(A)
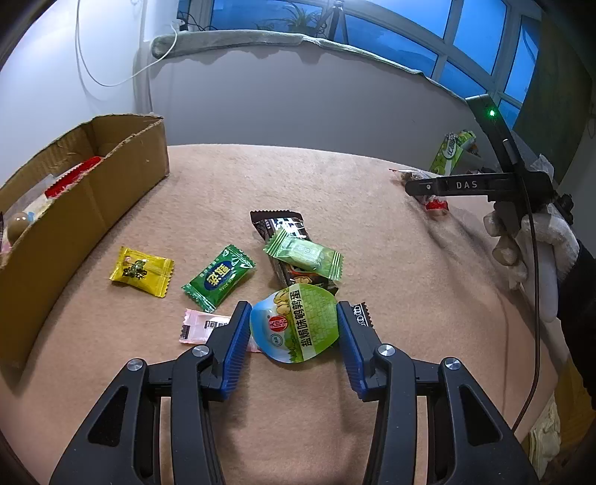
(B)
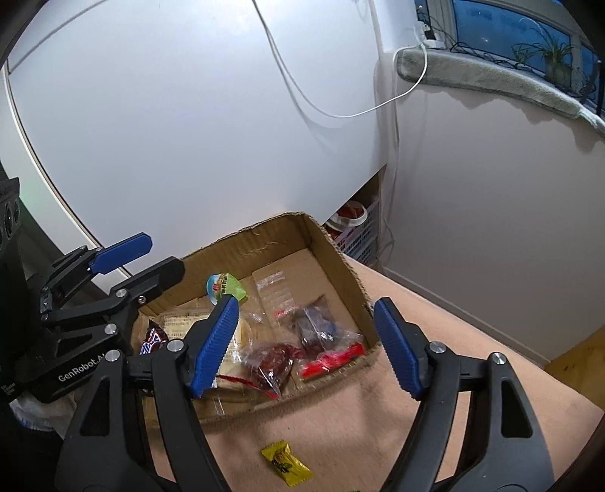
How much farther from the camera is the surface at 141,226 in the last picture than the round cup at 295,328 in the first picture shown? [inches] 4.9
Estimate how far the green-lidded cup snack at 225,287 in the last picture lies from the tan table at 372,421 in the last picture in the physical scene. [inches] 8.1
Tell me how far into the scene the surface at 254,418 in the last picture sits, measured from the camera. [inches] 6.6
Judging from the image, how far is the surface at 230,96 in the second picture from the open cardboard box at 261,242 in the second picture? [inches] 7.4
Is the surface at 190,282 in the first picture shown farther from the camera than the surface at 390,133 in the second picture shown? No
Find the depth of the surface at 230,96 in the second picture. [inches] 9.5
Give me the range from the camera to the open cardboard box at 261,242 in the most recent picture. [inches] 10.4
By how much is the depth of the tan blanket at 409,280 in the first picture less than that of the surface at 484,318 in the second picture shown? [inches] 18.7
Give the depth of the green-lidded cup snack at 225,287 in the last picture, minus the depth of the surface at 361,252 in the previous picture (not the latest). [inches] 2.6
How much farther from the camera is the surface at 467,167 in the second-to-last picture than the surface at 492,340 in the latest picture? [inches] 21.1
